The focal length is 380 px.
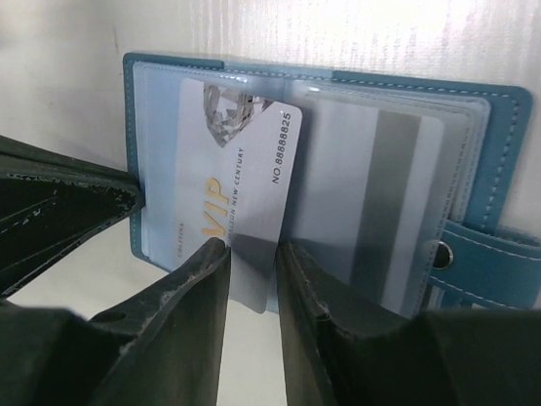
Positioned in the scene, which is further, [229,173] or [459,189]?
[229,173]

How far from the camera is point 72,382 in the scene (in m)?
0.033

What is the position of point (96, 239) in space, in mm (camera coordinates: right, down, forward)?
(-101, 21, 220)

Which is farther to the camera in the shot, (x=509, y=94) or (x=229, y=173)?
(x=229, y=173)

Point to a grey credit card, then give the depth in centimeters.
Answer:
[235,187], 14.5 centimeters

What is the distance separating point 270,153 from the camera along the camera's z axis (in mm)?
132

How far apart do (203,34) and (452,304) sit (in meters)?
0.132

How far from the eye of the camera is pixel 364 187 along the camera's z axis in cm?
12.3

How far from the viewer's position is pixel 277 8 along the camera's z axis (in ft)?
0.435

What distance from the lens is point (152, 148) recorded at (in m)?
0.169

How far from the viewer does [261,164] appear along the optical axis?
0.136 meters

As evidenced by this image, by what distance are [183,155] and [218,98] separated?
31 millimetres

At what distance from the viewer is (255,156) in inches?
5.35

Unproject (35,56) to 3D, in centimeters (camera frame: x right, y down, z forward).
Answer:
(-12.9, -8.1, 20.4)

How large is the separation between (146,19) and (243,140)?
7.5 centimetres

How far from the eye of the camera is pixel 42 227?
0.157 meters

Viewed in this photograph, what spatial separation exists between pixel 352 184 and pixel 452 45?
5.0 centimetres

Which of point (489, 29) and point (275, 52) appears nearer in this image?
point (489, 29)
